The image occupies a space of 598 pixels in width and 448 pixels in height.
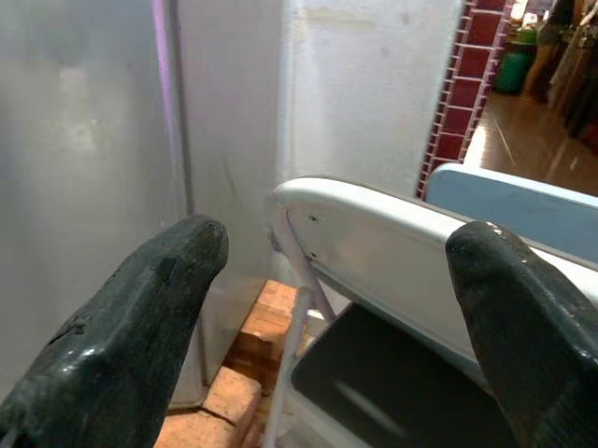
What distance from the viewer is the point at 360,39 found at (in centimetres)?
69.1

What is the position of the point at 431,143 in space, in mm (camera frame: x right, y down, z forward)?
(264, -150, 719)

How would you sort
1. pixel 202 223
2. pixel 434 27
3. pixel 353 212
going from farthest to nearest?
pixel 434 27
pixel 353 212
pixel 202 223

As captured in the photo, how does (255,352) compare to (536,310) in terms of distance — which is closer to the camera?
(536,310)

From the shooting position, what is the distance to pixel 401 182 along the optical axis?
79.1cm

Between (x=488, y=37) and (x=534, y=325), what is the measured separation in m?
0.67

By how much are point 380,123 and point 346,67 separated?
0.421ft

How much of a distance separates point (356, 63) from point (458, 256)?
2.285 ft

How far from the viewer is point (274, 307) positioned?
0.93 meters

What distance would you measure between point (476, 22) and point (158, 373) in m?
0.70

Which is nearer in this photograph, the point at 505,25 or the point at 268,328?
the point at 505,25

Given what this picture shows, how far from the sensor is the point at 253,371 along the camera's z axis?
85.7cm

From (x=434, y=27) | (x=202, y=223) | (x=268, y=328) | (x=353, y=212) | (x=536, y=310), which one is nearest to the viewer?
(x=536, y=310)

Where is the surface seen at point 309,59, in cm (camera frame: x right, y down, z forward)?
(3.0, -32.2, 74.1)

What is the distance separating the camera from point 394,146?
29.92 inches

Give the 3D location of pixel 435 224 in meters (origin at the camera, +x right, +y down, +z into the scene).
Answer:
(0.102, 0.003, 0.270)

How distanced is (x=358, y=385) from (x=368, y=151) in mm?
471

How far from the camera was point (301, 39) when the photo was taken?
729mm

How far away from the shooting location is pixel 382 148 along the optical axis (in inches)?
30.37

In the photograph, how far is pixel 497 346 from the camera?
77mm

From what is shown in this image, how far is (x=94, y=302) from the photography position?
6.5 cm

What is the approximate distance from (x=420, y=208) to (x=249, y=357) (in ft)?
2.31

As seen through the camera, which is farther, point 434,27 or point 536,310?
point 434,27
